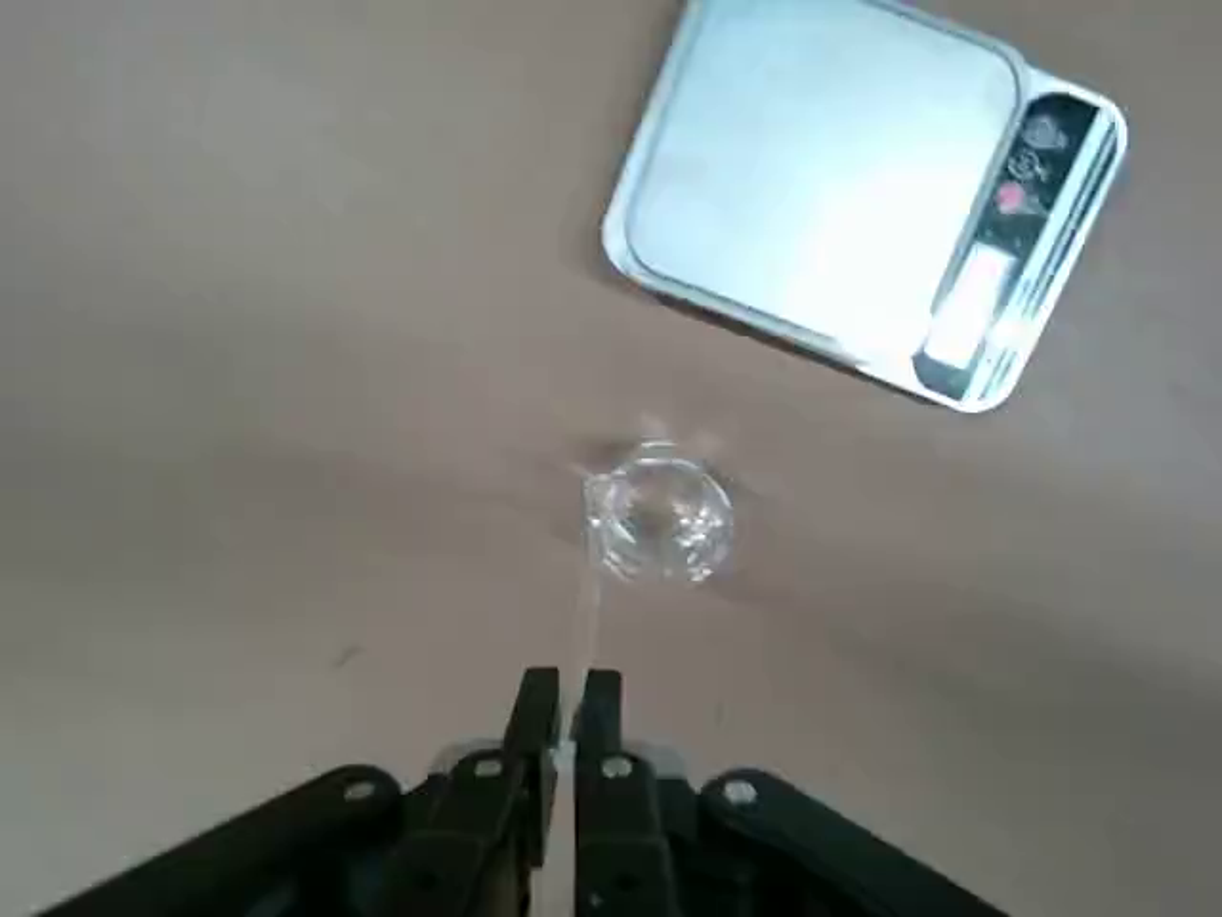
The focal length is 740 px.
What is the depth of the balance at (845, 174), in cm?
33.4
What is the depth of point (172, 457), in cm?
38.6
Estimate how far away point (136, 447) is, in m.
0.385
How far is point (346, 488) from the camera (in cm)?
38.5
